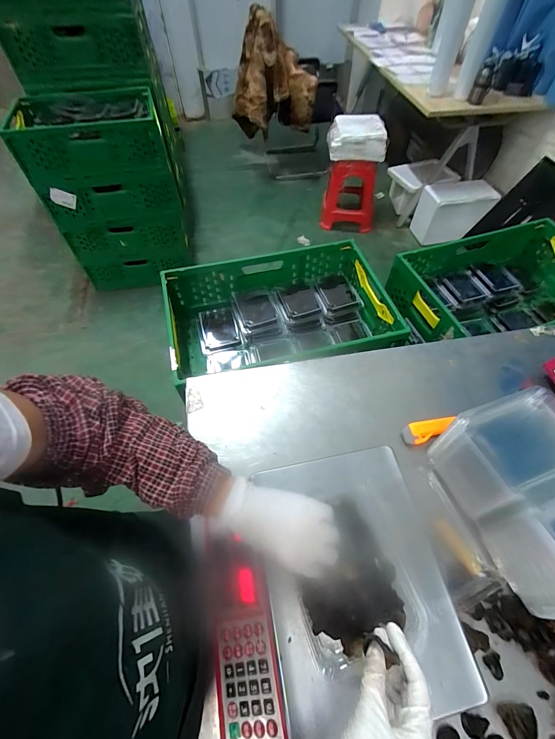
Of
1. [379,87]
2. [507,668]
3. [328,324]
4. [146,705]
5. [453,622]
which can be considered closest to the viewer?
[146,705]

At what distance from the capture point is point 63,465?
33.0cm

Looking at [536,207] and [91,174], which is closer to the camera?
[91,174]

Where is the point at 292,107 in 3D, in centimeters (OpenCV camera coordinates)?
(8.0, -134.4, 167.2)

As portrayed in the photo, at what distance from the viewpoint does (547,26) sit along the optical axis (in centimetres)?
167.5

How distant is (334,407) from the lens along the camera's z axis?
0.640 meters

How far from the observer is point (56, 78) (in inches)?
55.40

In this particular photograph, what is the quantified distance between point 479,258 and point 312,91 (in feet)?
4.193

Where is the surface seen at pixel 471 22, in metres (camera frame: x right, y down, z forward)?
(0.945, -1.685, 1.566)

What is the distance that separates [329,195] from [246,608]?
1.974 m

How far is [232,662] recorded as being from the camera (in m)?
0.392

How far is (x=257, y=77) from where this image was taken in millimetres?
1493

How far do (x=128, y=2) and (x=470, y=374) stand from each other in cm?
154.5

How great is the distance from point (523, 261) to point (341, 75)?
1892mm

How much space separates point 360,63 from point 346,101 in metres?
0.330

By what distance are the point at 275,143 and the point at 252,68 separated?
19.29 inches

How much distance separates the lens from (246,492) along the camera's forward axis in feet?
1.221

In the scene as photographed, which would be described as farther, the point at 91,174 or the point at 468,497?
the point at 91,174

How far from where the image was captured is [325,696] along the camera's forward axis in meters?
0.333

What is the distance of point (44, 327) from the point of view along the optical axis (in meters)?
1.753

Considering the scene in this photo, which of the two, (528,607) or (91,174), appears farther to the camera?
(91,174)

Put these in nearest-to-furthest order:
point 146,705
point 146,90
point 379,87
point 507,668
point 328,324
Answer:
point 146,705
point 507,668
point 328,324
point 146,90
point 379,87

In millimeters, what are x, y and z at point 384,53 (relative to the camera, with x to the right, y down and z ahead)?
(599, -1749, 1796)
